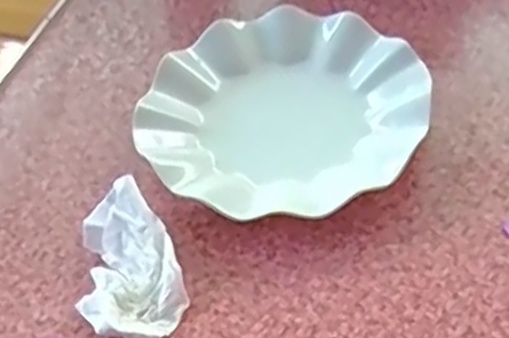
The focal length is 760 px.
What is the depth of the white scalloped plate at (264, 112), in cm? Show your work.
Edges: (133, 114), (429, 112)
Physical size ≈ 19.7 cm
Size in the image = sqrt((429 - 133)^2 + (114 - 112)^2) = 296 px
Distance from the camera = focal length * physical size / size in the image = 760 * 19.7 / 296 = 50.6 cm
